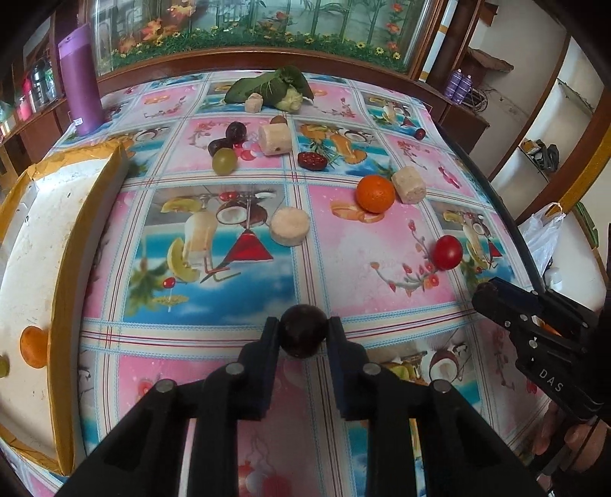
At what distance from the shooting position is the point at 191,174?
7.77 inches

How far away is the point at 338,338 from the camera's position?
9.6 centimetres

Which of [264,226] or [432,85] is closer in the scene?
[264,226]

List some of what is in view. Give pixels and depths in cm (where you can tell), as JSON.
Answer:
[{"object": "dark plum", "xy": [304, 331], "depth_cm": 11.1}, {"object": "tablecloth", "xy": [363, 245], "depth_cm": 18.6}, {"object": "purple bottle", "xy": [81, 80]}, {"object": "yellow-edged tray", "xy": [67, 249]}]

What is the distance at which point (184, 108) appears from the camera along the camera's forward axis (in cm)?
27.5

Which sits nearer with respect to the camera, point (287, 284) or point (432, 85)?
point (287, 284)

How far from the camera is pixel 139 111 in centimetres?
26.9

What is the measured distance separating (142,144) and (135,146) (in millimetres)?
11

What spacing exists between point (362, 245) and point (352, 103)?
322mm

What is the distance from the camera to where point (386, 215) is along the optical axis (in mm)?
210

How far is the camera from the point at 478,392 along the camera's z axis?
13.2cm

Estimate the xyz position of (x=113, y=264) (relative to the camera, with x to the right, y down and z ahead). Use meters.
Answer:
(-0.146, 0.001, 0.139)

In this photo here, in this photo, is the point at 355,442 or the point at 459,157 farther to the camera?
the point at 459,157

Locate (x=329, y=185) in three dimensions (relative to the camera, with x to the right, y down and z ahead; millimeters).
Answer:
(27, -75, 216)

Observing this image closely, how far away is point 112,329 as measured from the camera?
117mm

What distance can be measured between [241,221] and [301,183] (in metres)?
0.072

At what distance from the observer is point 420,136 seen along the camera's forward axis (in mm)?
328

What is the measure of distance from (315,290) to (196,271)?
84 millimetres
